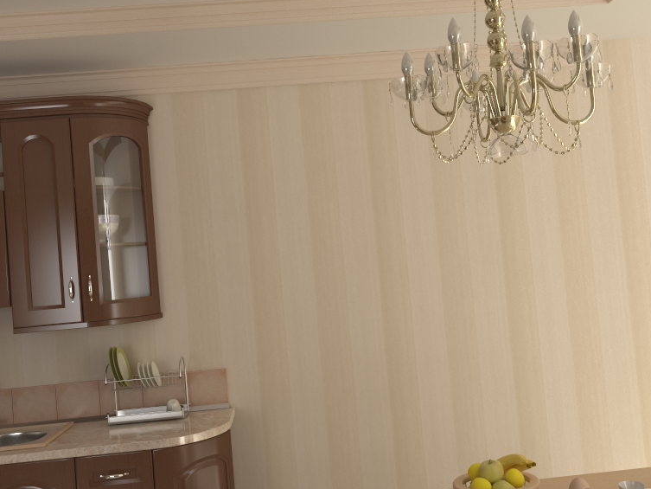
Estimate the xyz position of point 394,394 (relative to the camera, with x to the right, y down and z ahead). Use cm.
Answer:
(34, 73, 376)

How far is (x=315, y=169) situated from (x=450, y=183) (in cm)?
68

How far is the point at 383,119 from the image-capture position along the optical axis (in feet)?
12.5

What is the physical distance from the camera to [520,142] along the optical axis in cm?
175

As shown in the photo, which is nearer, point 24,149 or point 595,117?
point 24,149

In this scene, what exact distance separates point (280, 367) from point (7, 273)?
1316 millimetres

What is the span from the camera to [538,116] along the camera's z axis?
3848 millimetres

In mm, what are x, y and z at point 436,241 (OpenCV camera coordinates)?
(549, -18, 3797)

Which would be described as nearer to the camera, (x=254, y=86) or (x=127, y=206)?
(x=127, y=206)

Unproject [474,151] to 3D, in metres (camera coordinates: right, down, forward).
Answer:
(0.74, -0.47, 3.82)

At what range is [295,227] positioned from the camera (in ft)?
12.3

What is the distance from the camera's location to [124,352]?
12.1 ft

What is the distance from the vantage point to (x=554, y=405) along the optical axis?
381 cm

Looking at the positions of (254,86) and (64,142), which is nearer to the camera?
(64,142)

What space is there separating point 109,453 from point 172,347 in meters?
0.72

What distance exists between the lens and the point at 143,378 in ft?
11.4

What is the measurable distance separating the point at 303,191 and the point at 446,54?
2.08m

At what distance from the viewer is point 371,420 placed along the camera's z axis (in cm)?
375

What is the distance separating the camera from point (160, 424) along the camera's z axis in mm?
3419

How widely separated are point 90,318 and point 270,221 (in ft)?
3.12

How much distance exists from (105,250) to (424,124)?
5.42ft
